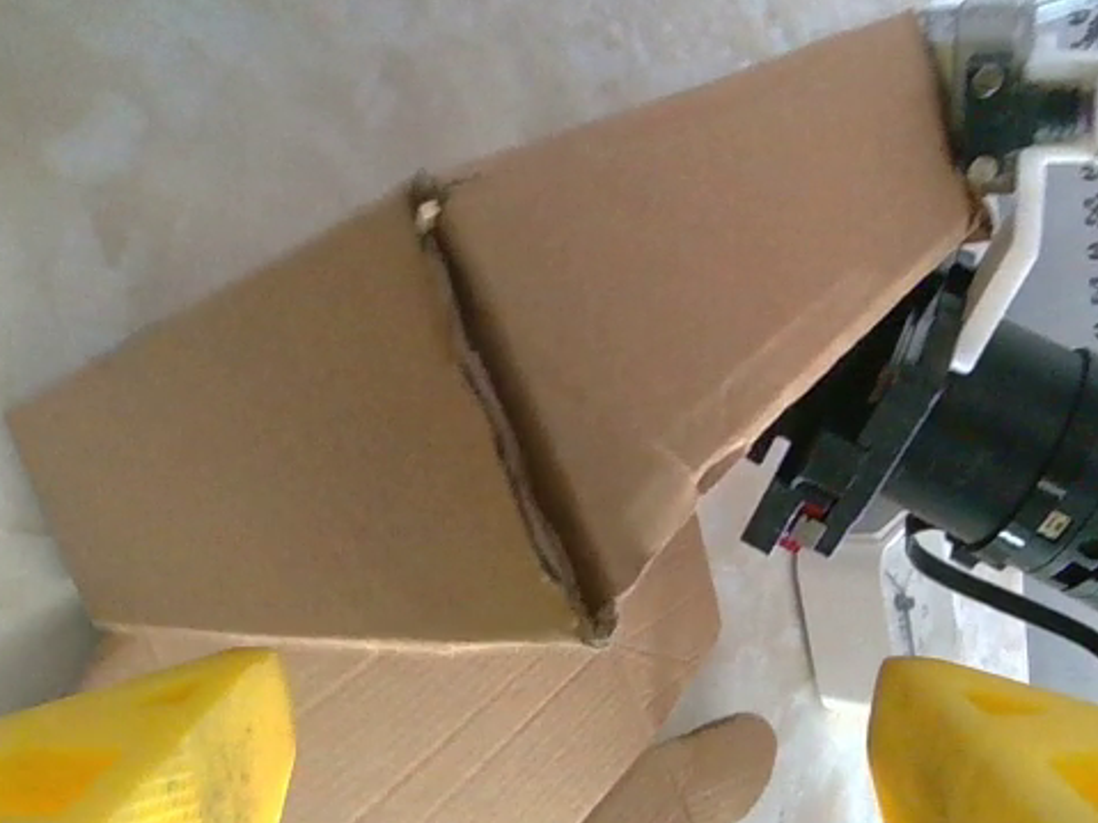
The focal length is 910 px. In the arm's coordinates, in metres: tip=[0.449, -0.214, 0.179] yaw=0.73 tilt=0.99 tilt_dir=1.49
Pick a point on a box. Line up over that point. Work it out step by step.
Box: pixel (413, 464)
Going straight down, the gripper lands at: (111, 605)
Offset right in the picture ≈ -0.006 m (measured in the arm's xy plane; from this camera angle, the point appears right of the landing spot)
Offset up in the picture ≈ 0.024 m
Picture right, in the arm's axes = (cos(yaw), sin(yaw)) = (cos(0.73), sin(0.73)) = (0.745, 0.667)
Picture up, in the arm's axes = (-sin(yaw), cos(yaw)) = (-0.667, 0.745)
Move = offset right × picture right + offset up × picture up = -0.006 × (0.745, 0.667) + 0.024 × (-0.667, 0.745) = (-0.020, 0.014) m
Target = tip + move = (0.449, -0.214) + (-0.020, 0.014) = (0.429, -0.200) m
Distance to move = √((-0.020)² + 0.014²) = 0.024 m
Lined up already (within 0.02 m)? 0.024 ≥ 0.02, so no
